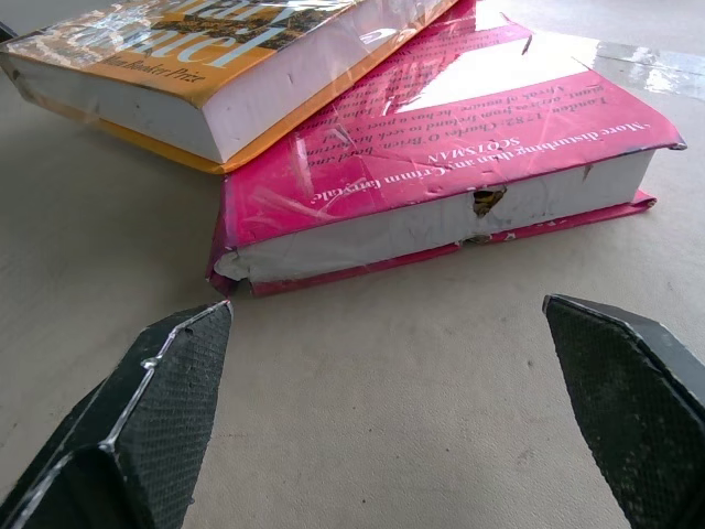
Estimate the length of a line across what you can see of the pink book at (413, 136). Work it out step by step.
Physical size: about 15.9 cm
Edge pixels: (226, 178), (623, 90)
Size in pixels = sqrt((623 - 226)^2 + (178 - 90)^2) = 407 px
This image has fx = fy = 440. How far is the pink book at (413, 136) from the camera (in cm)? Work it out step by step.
Depth = focal length * physical size / size in pixels = 440 * 15.9 / 407 = 17.2 cm
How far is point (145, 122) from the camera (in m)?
0.17
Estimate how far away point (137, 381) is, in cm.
6.3
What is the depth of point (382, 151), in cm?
16.1
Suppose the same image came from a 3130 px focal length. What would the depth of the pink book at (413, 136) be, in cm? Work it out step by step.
Depth = focal length * physical size / size in pixels = 3130 * 15.9 / 407 = 122.3 cm
